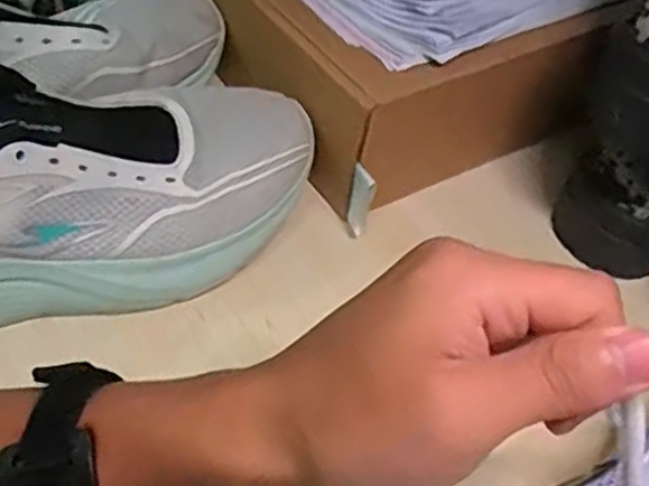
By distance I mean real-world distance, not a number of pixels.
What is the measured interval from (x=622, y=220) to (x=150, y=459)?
0.290 m

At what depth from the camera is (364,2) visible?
436 millimetres

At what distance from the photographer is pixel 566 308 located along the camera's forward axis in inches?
8.67

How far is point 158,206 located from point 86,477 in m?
0.165

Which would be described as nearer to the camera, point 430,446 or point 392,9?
point 430,446

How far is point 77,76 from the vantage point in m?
0.415

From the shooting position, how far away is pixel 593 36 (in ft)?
1.497

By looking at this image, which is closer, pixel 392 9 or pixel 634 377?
pixel 634 377

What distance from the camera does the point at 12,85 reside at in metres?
0.348

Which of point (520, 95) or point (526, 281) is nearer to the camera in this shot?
point (526, 281)

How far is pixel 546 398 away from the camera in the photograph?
209mm

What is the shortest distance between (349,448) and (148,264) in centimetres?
19.3

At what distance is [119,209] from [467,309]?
0.212 meters

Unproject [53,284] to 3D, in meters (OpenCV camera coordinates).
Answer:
(-0.133, 0.021, 0.361)

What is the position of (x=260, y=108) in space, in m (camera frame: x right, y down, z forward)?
(-0.036, -0.076, 0.423)

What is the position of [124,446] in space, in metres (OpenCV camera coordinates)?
(-0.065, 0.066, 0.244)

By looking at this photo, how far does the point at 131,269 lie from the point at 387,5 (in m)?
0.205

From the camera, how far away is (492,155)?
0.497m

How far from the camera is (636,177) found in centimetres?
41.6

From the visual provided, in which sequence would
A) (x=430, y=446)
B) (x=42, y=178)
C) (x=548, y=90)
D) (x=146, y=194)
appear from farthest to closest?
(x=548, y=90) > (x=146, y=194) > (x=42, y=178) > (x=430, y=446)

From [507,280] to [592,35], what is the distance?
28.8 cm

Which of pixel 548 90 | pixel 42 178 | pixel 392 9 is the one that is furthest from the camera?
pixel 548 90

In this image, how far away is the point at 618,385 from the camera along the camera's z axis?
21.1 centimetres
